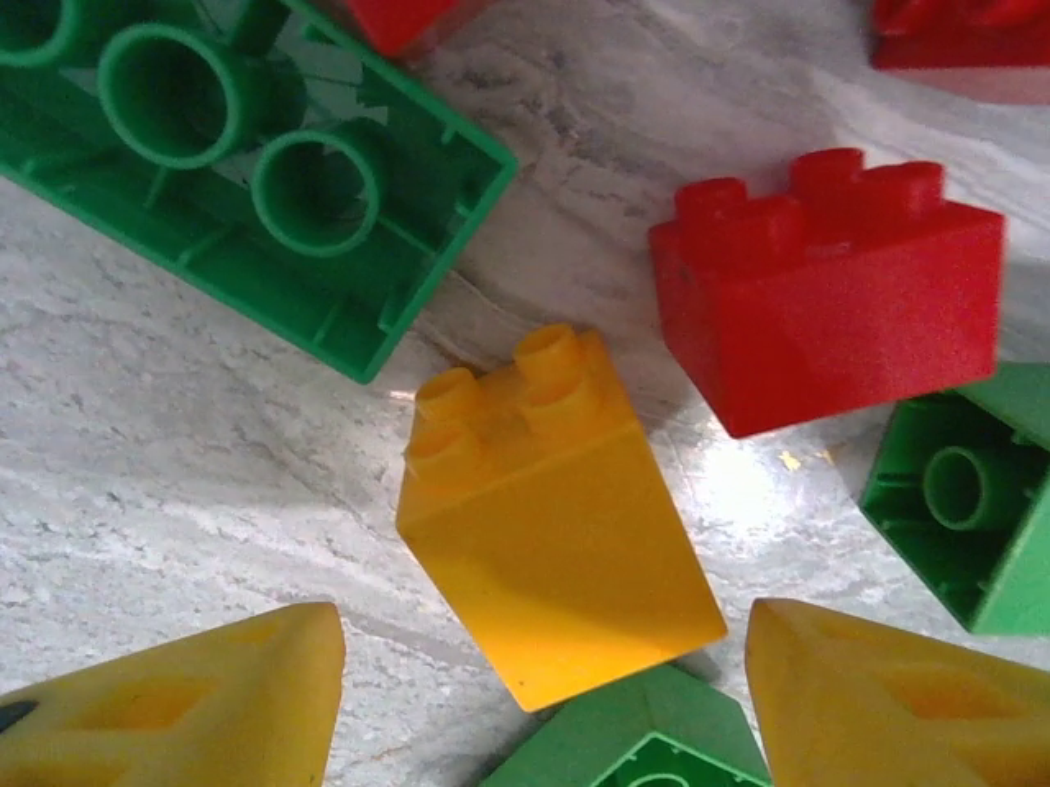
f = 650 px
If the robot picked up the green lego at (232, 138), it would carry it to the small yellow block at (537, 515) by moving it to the right in the frame.
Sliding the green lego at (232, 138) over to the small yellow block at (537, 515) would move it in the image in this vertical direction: down.
